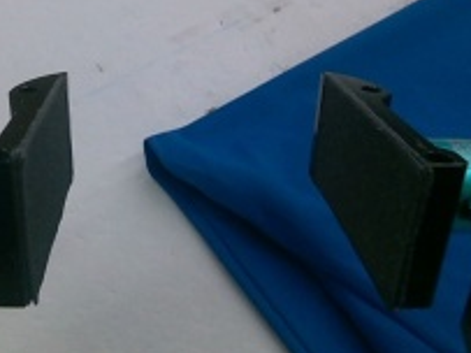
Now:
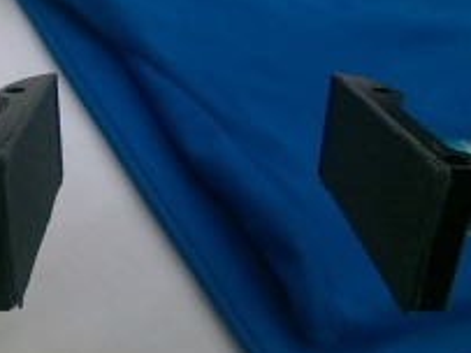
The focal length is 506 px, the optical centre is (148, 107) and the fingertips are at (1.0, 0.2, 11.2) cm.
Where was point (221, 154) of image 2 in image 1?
out of view
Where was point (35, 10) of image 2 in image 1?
[207, 224]
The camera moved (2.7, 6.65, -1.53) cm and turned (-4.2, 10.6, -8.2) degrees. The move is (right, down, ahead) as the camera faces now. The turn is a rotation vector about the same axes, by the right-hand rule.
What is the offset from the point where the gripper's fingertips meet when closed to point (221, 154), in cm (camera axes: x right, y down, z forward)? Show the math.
In image 1: out of view, so can't triangulate
Estimated depth: about 16.8 cm
Right of the camera = (x - centre x) * depth / focal length = (221 - 148) * 16.8 / 506 = 2.4 cm
Down from the camera = (y - centre y) * depth / focal length = (154 - 107) * 16.8 / 506 = 1.6 cm
Offset = (right, down, depth) - fingertips = (2.4, 1.6, 16.8) - (1.0, 0.2, 11.2) = (1.4, 1.4, 5.6) cm
Between the fingers? no
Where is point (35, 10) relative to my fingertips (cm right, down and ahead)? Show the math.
In image 1: (207, 224)
Lens distortion: small
Corrected for the turn = (207, 224) rotated by (4.2, -10.6, 8.2) degrees = (99, 186)
Disparity in y = 186 - 10 = 176 px
Pixels from centre = 186 - 107 = 79 px
Depth = (focal length * move down - pixels from centre * move ahead) / disparity = (506 * 6.65 - 79 * (-1.53)) / 176 = (3364.9 - (-120.87)) / 176 = 3485.77 / 176 = 19.8 cm
Right of the camera = (x - centre x) * depth / focal length = (35 - 148) * 19.8 / 506 = -4.4 cm
Down from the camera = (y - centre y) * depth / focal length = (10 - 107) * 19.8 / 506 = -3.8 cm
Offset = (right, down, depth) - fingertips = (-4.4, -3.8, 19.8) - (1.0, 0.2, 11.2) = (-5.4, -4.0, 8.6) cm
Between the fingers? no
